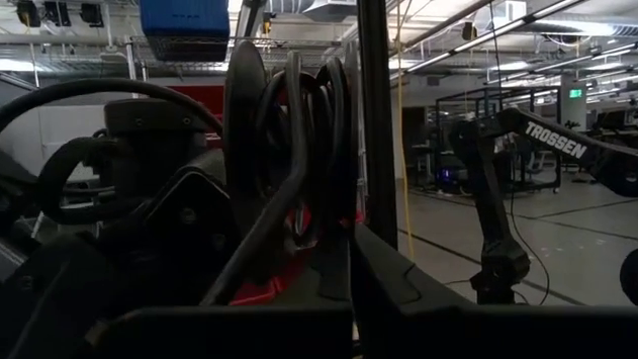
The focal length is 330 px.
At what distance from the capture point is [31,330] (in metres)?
0.128

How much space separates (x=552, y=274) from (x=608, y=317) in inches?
116.81

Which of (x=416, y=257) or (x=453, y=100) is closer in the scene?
(x=416, y=257)

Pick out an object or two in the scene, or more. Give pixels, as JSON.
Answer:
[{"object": "small upright coil", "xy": [289, 140]}]

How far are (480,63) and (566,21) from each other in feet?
3.812

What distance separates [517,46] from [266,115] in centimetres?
600.0

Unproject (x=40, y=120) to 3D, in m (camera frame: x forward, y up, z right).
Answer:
(3.692, 0.662, -3.144)

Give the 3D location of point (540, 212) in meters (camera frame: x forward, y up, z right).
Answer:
(3.910, -0.406, 2.686)

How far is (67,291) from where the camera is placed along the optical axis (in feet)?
0.458

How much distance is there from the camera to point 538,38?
16.014 ft

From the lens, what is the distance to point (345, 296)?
61 millimetres

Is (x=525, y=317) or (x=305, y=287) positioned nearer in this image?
(x=525, y=317)

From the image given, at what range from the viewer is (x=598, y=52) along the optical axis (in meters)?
4.835

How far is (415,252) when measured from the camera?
306.6cm

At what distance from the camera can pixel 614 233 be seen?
3.068 meters

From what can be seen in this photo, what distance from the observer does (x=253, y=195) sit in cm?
11.9
